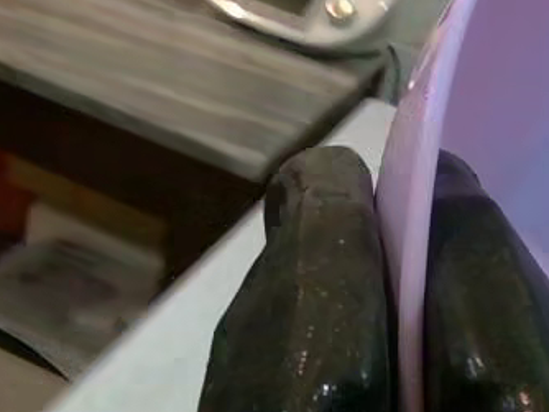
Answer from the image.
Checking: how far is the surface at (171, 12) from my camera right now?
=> 90.3 cm
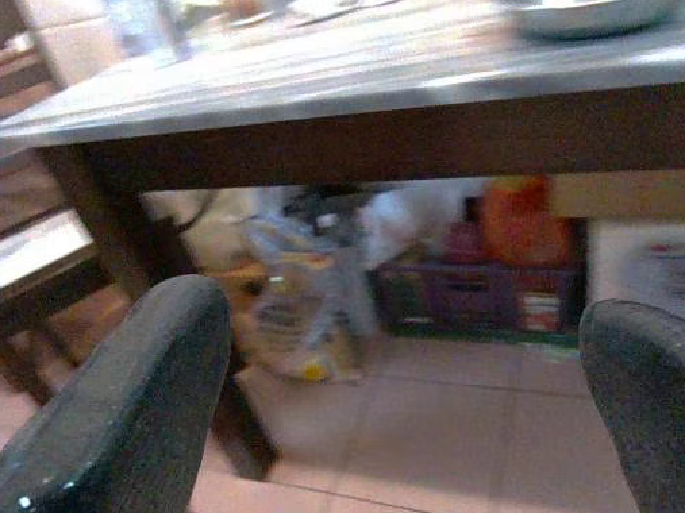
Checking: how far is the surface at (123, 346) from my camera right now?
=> 7.3 cm
